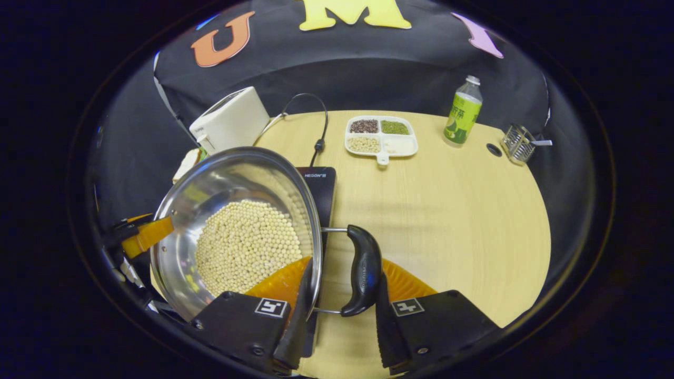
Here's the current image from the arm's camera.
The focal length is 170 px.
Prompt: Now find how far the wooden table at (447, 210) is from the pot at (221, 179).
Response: 37.0 cm

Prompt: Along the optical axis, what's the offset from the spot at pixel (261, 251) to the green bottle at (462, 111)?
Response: 6.0 cm

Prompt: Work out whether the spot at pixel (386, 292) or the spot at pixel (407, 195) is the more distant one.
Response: the spot at pixel (407, 195)

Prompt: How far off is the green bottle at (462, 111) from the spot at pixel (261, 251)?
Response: 45.3 cm

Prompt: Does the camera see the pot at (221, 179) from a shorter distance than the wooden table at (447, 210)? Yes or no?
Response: yes

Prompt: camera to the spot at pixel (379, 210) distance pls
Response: 26.8 cm

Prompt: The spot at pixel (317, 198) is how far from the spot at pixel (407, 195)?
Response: 15.7 cm

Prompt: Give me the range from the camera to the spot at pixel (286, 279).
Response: 9.8 cm

